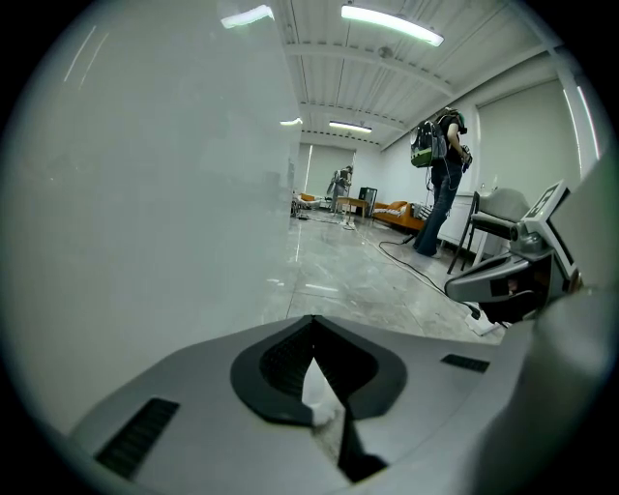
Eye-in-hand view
Operator: How far apart, point to point, are point (351,270) and point (341,134)?
(a) 561 cm
(b) 340 cm
Robot: a
Operator: How far off is point (272,282) from point (385,123)?
(a) 220 cm
(b) 459 cm
Robot: b
Operator: Does point (341,134) appear closer to the camera than point (443,200) in this picture?
(a) No
(b) Yes
Robot: a
Operator: Please identify which of point (351,270) and point (351,160) is nearest the camera.
(a) point (351,270)
(b) point (351,160)
Robot: a
